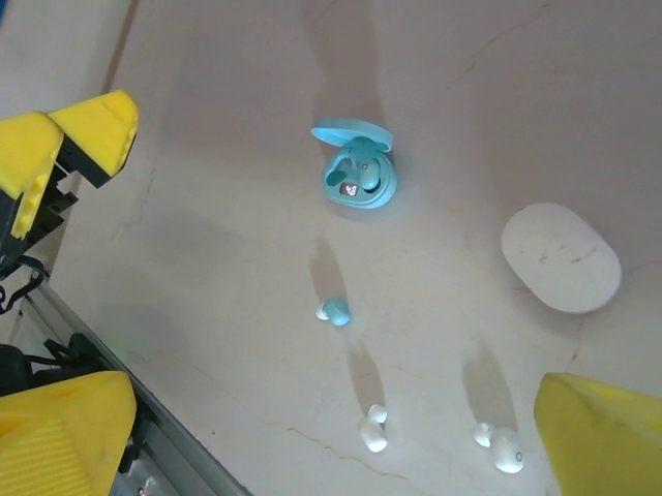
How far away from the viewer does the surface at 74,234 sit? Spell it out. fifty-nine centimetres
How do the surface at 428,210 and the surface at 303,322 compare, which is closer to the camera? the surface at 428,210
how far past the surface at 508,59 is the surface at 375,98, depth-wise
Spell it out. six centimetres
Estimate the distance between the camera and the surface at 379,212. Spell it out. twenty-nine centimetres
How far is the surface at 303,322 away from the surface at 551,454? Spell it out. twenty-four centimetres
